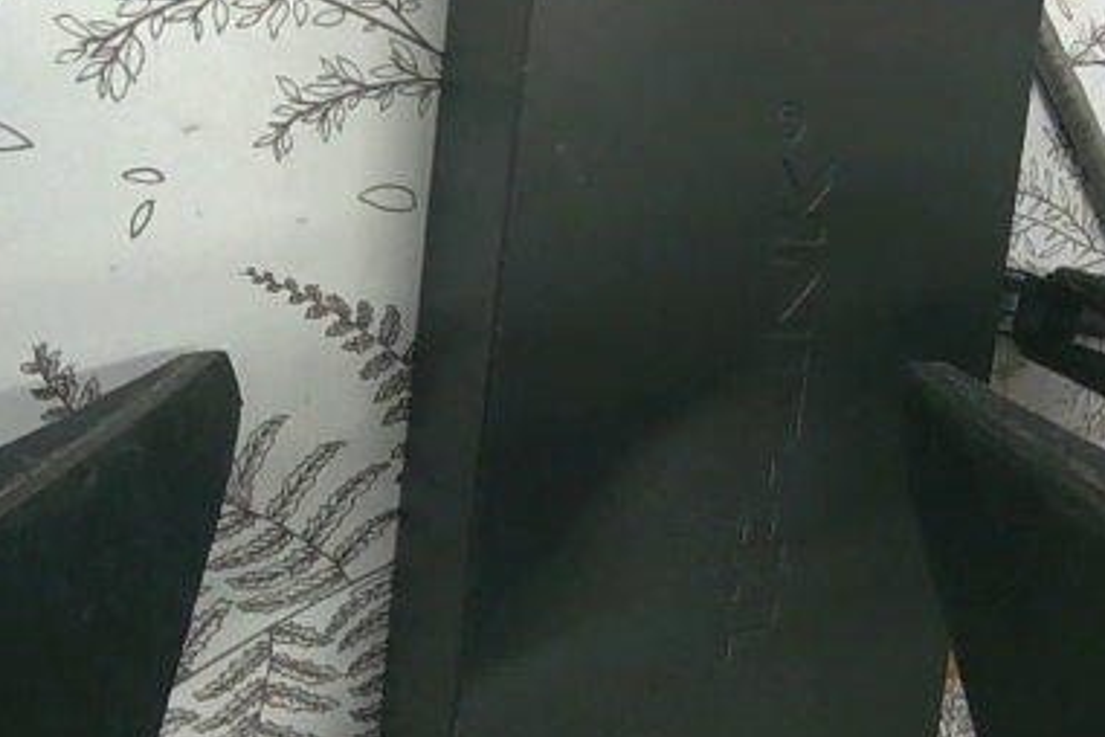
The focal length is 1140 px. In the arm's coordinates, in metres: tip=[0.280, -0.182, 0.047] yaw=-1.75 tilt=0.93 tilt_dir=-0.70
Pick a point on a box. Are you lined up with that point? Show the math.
Box: at (714, 384)
Spot straight below the gripper: (550, 381)
Error right in the image ≈ 0.027 m
Error up in the image ≈ -0.003 m
Image right, in the arm's axes = (cos(yaw), sin(yaw)) = (cos(-1.75), sin(-1.75)) = (-0.178, -0.984)
Image up, in the arm's axes = (-sin(yaw), cos(yaw)) = (0.984, -0.178)
Move = error right × image right + error up × image up = 0.027 × (-0.178, -0.984) + (-0.003) × (0.984, -0.178) = (-0.008, -0.026) m
Target = tip + move = (0.280, -0.182) + (-0.008, -0.026) = (0.272, -0.208) m
Length of the move = √((-0.008)² + (-0.026)²) = 0.027 m
Lined up (within 0.02 m)? 0.027 ≥ 0.02, so no
